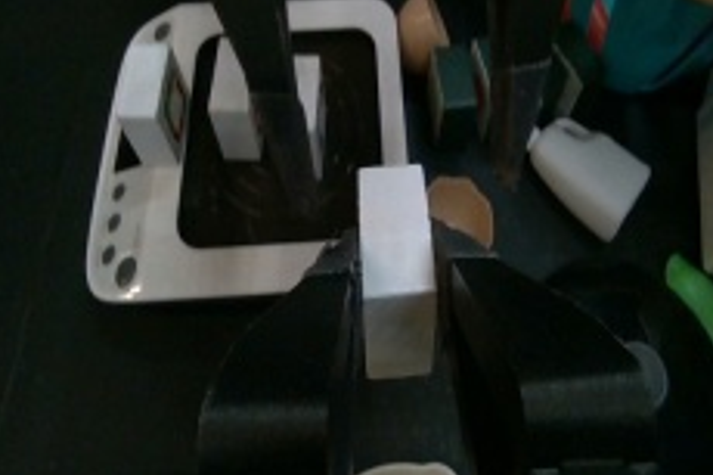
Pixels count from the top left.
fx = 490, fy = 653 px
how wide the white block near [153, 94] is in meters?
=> 0.04
